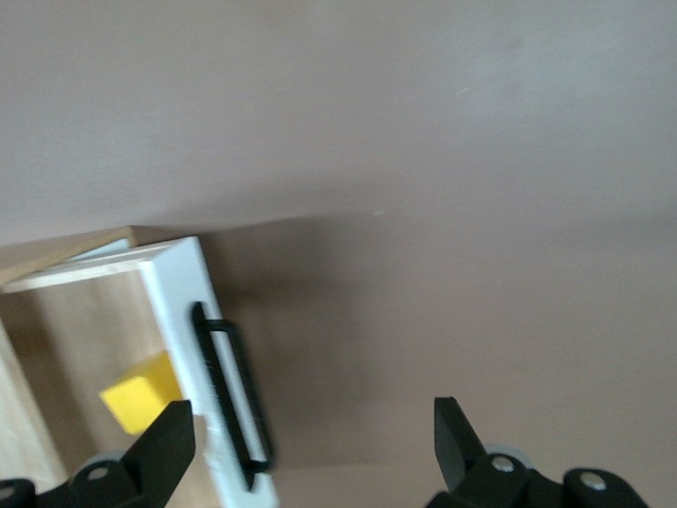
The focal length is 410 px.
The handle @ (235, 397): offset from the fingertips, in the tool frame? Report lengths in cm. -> left 8.5cm, down 9.6cm and forward 20.6cm
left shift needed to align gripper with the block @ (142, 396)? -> yes
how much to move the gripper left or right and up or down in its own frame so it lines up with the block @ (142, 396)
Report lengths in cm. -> left 17.1cm and down 9.4cm
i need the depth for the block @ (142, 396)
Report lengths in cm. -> 37.6cm
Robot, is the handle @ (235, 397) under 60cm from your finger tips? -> yes
